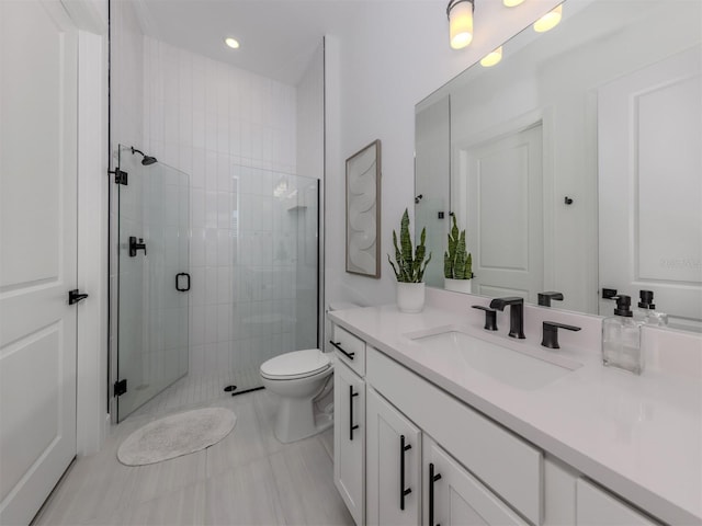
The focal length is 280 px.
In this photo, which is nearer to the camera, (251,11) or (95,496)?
(95,496)

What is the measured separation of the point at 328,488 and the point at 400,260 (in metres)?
1.17

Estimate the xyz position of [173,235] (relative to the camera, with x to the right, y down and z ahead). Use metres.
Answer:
(-1.50, -0.24, 2.36)

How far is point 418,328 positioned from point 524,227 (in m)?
0.55

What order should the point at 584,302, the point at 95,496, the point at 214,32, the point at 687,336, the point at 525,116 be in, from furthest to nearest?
the point at 214,32, the point at 95,496, the point at 525,116, the point at 584,302, the point at 687,336

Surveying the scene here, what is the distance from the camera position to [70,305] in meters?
1.44

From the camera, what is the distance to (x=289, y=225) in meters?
2.56

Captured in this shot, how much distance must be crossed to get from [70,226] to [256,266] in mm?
1237

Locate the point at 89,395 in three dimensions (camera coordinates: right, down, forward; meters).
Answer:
(-1.44, 0.73, 1.54)

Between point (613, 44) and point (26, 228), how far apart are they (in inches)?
84.7

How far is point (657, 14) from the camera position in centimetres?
72

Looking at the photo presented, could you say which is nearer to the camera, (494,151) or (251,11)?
(494,151)

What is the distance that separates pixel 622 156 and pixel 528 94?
1.37 ft

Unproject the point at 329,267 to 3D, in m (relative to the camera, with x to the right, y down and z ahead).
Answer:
(-0.19, 0.04, 2.48)

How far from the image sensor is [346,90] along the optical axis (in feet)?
7.32

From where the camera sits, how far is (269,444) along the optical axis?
1655 mm

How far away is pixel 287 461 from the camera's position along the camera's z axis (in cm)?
153

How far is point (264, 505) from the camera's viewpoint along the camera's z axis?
1.26 m

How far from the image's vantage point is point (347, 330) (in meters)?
1.13

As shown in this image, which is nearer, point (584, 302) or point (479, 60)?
point (584, 302)

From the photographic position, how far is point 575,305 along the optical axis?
2.89 ft

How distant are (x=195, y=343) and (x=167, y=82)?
2329 mm

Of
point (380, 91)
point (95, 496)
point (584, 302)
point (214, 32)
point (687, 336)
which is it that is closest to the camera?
point (687, 336)
